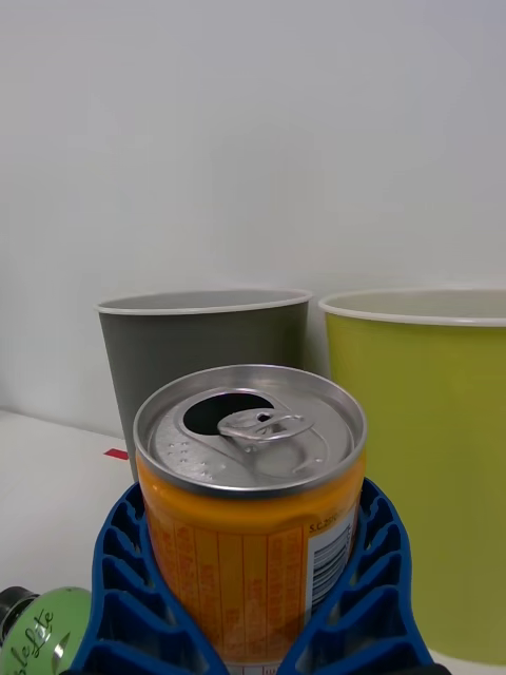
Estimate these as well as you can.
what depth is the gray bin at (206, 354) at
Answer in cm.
~31.5 cm
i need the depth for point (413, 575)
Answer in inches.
~10.9 in
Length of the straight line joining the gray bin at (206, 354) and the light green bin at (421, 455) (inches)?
~6.4 in
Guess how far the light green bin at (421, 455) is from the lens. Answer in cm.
~25.0 cm
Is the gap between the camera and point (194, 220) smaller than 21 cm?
No
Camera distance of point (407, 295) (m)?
~0.390 m
